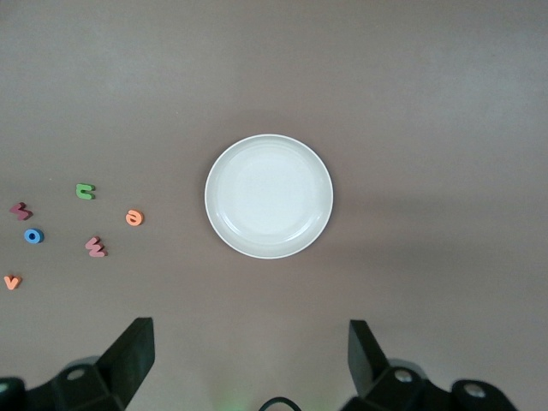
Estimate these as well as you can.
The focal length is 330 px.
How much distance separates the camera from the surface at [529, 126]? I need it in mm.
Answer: 515 mm
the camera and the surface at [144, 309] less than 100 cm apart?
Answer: Yep
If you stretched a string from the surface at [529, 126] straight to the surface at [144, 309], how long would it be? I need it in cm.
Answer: 71.0 cm
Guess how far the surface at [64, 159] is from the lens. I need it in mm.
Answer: 522 mm
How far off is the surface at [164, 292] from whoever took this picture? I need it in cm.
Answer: 58.2 cm
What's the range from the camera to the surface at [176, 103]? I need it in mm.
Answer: 502 mm
